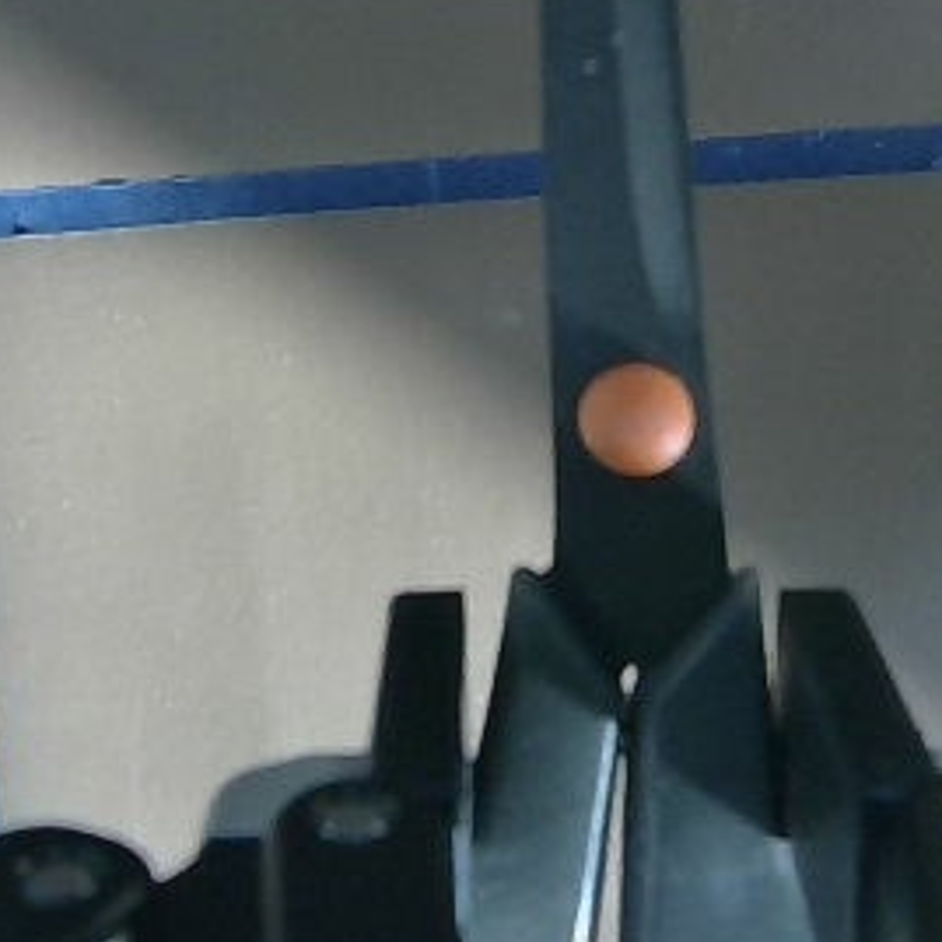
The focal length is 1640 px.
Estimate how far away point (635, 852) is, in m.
0.139
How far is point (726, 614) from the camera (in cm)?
14.2
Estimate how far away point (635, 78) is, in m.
0.146
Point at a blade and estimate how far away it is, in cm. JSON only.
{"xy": [635, 541], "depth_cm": 14.4}
